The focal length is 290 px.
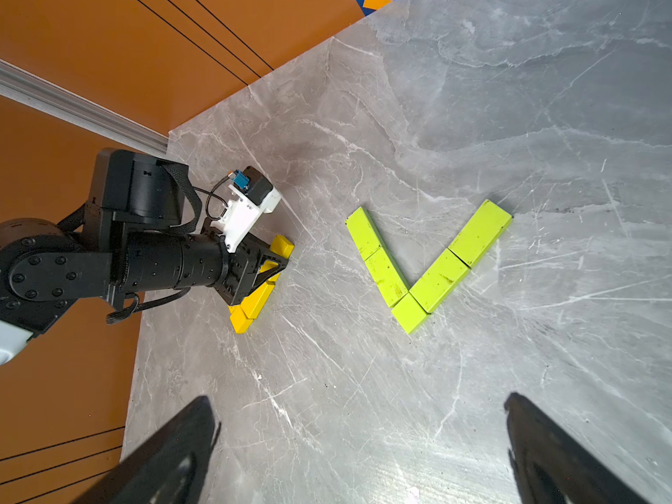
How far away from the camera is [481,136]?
313 millimetres

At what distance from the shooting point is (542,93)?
0.927ft

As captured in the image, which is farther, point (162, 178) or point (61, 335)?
point (61, 335)

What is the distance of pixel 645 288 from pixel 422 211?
0.666 ft

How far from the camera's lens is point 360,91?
432 mm

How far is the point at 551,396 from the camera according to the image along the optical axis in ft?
0.795

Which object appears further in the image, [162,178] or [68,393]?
[68,393]

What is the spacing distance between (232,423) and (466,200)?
45.0 centimetres

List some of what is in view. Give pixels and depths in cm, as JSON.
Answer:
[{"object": "yellow block", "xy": [285, 247], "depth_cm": 45.1}]

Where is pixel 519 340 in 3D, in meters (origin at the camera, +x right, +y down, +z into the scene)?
(0.171, 0.077, 0.262)

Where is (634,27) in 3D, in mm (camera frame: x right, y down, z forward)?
(277, -193, 244)

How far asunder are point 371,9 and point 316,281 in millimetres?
403

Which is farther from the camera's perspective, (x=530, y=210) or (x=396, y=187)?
(x=396, y=187)

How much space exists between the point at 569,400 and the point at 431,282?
14.7cm

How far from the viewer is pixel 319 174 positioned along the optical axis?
1.488 ft

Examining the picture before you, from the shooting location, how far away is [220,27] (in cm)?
50.4

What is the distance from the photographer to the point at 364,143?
0.411 meters

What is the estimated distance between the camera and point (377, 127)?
403 mm
